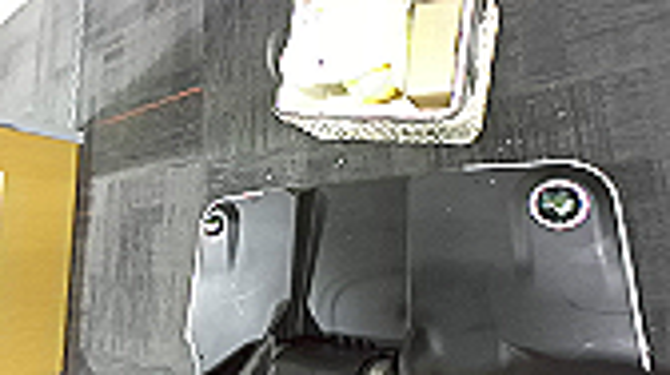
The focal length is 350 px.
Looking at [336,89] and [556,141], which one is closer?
[556,141]

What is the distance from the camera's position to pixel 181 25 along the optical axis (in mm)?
1245

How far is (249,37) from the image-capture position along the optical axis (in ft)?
3.483

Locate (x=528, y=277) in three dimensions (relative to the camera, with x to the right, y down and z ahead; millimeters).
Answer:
(227, 97, 387)

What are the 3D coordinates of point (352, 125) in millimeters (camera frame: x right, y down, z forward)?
(56, -132, 709)

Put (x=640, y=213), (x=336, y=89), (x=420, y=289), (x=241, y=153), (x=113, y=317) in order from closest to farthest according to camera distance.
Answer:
(x=420, y=289)
(x=640, y=213)
(x=336, y=89)
(x=241, y=153)
(x=113, y=317)

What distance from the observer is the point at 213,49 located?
44.92 inches

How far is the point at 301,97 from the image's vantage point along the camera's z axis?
2.628ft

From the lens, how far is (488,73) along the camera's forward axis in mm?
689

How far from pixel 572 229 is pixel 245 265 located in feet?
1.555

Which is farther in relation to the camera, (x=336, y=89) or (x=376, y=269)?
(x=336, y=89)

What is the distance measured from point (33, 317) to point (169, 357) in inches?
25.84

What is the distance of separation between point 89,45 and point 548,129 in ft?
6.067

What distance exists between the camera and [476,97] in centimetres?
63.1

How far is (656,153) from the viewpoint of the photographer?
1.828 ft

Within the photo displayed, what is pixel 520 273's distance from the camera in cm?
39.3

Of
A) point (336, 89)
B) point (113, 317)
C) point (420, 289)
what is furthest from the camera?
point (113, 317)

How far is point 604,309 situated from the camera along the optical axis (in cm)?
34.9

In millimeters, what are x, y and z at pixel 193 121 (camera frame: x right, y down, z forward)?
(-437, -228, 1150)

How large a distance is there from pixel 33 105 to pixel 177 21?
3.744 feet

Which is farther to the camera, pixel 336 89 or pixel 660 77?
pixel 336 89

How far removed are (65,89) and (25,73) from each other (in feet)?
1.726

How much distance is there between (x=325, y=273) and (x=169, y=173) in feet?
2.742
